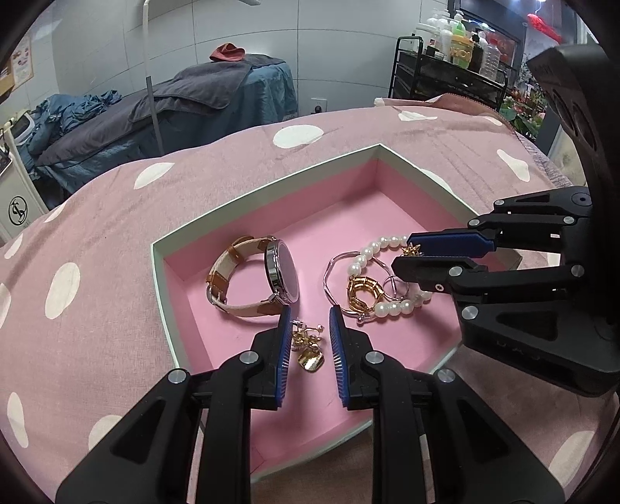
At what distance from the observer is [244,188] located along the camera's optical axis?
0.225 metres

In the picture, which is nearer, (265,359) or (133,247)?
(265,359)

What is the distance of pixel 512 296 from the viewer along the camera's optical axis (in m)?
0.070

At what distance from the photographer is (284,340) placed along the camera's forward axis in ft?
0.301

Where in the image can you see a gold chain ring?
[362,293]

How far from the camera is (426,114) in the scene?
324 millimetres

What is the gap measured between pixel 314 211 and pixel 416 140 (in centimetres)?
19.0

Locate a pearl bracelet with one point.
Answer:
[370, 253]

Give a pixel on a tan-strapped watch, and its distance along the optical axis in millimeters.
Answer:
[267,275], 130 millimeters

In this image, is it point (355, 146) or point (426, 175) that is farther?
point (355, 146)

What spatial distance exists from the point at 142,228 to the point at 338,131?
0.266m

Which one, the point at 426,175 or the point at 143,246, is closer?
the point at 426,175

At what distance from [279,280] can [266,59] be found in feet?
3.198

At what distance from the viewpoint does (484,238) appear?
106mm

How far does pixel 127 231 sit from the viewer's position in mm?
193

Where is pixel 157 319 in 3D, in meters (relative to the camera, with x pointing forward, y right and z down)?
(0.142, -0.110, 0.050)

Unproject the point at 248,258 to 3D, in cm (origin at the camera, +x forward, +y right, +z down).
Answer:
(17.8, -4.6, 0.6)

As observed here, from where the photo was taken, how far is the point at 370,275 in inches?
6.52

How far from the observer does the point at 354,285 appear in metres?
0.155

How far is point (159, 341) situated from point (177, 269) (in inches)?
2.15

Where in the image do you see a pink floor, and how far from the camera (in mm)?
[329, 209], 204 mm

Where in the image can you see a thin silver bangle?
(329, 275)

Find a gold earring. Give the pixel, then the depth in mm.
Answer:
(308, 343), 138 mm
